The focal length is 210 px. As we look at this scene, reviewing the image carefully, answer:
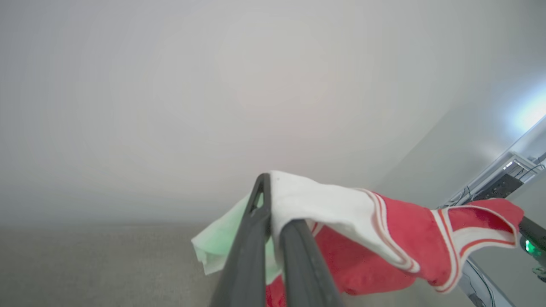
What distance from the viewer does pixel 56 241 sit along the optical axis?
25.2 cm

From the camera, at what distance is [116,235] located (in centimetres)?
28.9

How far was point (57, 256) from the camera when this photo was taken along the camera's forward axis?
24.1 centimetres

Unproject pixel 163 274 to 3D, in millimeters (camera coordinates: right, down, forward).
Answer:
(-142, 166, 273)

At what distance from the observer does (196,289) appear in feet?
0.901

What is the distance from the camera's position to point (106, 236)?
0.283 meters

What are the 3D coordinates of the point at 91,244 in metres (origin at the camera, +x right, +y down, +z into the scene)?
(-0.234, 0.127, 0.267)

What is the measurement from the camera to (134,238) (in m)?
0.297

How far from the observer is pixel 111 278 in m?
0.247

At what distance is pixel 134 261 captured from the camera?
272mm

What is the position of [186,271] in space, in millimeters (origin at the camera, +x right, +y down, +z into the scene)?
(-117, 170, 288)

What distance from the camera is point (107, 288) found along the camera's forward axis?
237 mm
